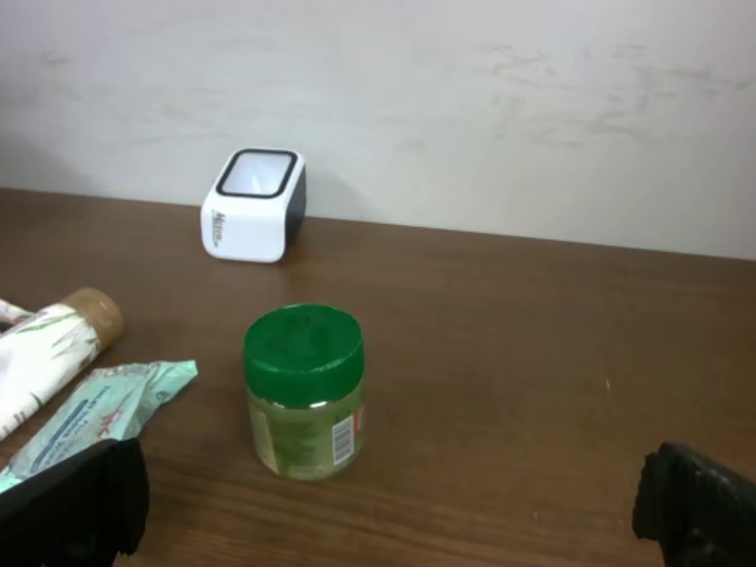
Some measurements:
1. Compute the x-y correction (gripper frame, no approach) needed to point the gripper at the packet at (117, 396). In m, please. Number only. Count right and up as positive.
-0.160, -0.116
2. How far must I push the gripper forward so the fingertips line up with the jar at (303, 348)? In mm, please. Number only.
162
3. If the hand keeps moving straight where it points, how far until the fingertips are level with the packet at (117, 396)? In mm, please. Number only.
174
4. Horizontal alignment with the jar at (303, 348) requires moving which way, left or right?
left
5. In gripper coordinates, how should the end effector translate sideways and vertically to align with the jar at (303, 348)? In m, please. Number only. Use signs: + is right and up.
-0.045, -0.075
